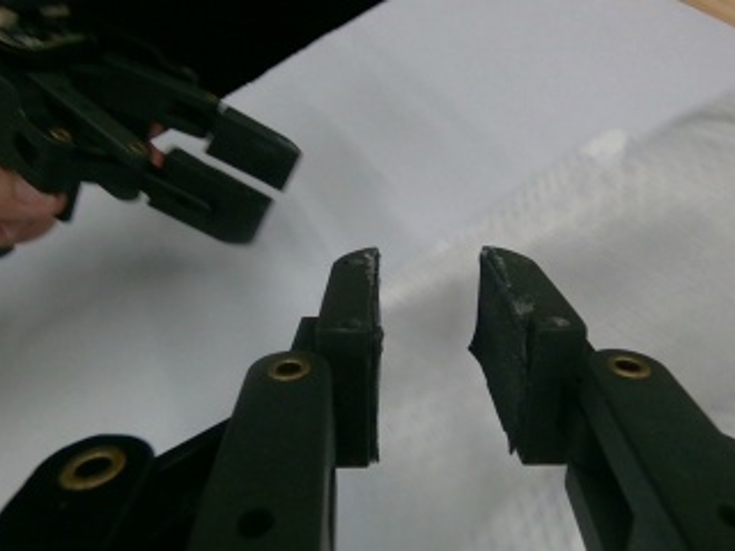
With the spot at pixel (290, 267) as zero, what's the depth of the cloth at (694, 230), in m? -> -0.060 meters, approximately.
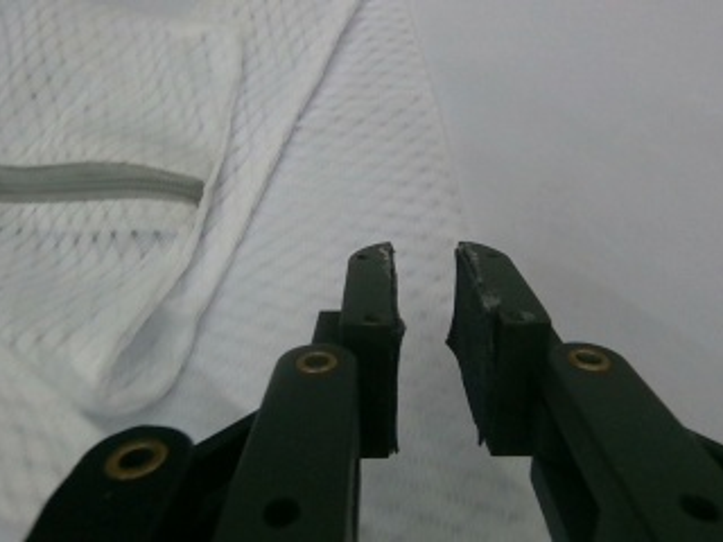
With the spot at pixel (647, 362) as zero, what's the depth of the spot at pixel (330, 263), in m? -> 0.029 meters, approximately.
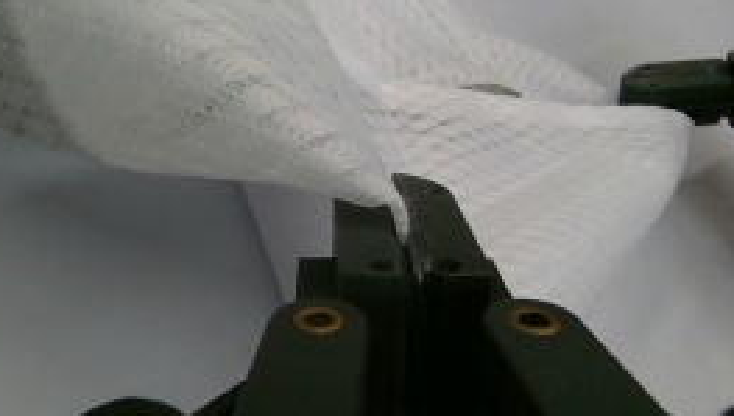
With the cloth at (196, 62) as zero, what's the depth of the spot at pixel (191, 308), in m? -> 0.045 meters, approximately.
